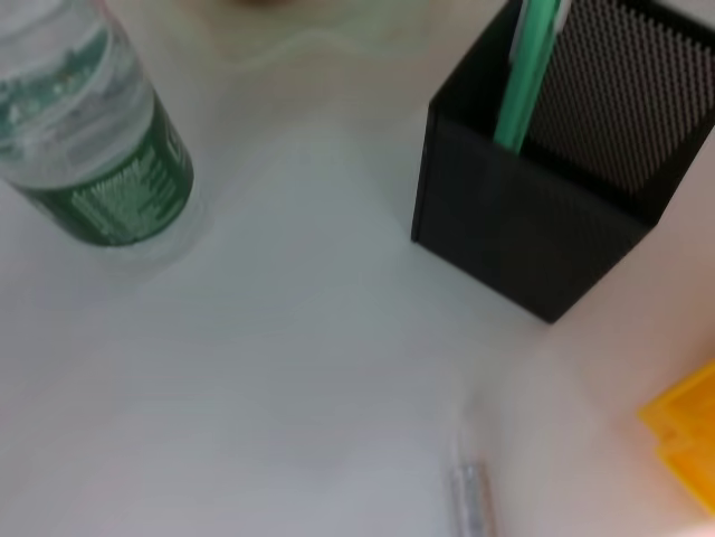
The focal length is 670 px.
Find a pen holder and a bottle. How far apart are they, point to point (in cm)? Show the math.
Pen holder: at (559, 190), depth ≈ 19.2 cm
Bottle: at (95, 134), depth ≈ 20.8 cm
Offset in the image plane ≈ 13.8 cm
Depth offset = 20.8 − 19.2 = 1.6 cm
Distance = √(offset in the image plane² + depth offset²) = √(13.8² + 1.6²) = 13.9 cm
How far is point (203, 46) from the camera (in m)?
0.34
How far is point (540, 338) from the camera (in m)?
0.28
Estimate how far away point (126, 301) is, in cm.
28.9
